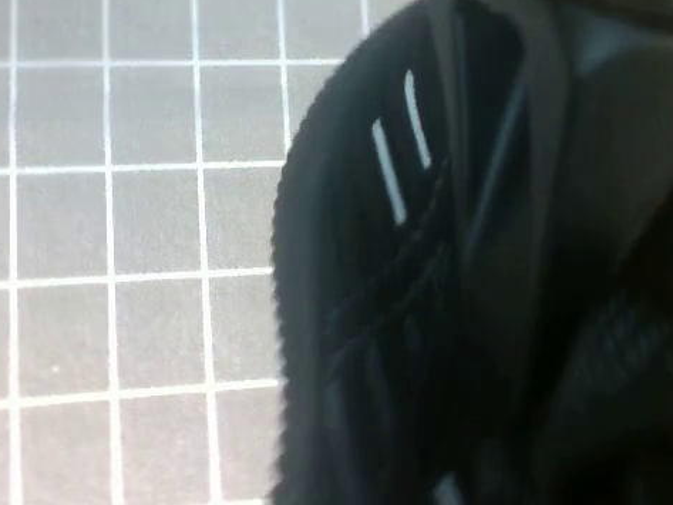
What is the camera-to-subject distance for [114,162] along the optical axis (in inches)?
14.46

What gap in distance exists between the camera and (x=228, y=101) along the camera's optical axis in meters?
0.38

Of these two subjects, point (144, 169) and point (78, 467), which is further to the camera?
point (144, 169)

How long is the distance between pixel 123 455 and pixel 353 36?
209 mm

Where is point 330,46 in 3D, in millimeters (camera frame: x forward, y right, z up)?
(390, -3, 95)

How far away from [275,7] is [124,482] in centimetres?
21.6

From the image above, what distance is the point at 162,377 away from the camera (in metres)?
0.35

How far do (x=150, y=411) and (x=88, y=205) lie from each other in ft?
0.30

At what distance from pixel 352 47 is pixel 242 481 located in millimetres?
197

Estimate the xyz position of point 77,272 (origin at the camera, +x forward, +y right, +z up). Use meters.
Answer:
(0.357, -0.108, -0.008)

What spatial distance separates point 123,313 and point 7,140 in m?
0.09

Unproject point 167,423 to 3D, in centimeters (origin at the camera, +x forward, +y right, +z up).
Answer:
(35.1, -6.9, -6.9)

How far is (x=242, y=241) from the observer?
14.50 inches

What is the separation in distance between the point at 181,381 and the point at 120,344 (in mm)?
29

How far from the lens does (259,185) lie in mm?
374

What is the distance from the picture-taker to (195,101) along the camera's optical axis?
1.236ft

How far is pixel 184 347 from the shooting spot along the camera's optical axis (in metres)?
0.36

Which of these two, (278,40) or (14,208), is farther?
(278,40)

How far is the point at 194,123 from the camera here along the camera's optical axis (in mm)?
375

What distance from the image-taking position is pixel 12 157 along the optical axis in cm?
36.2
